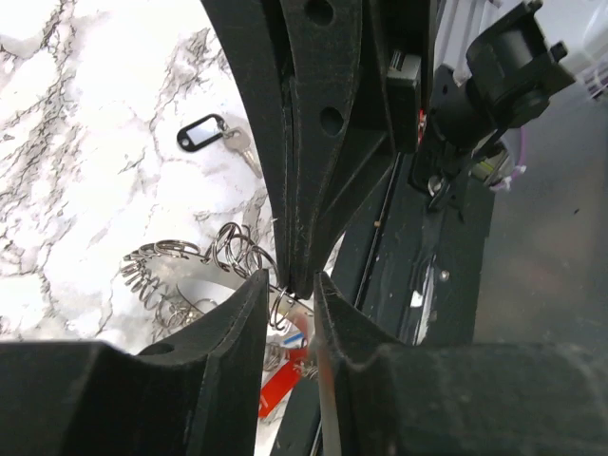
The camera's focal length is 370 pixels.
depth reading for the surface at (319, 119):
0.12 m
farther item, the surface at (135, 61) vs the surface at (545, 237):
the surface at (545, 237)
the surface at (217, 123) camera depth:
0.34 m
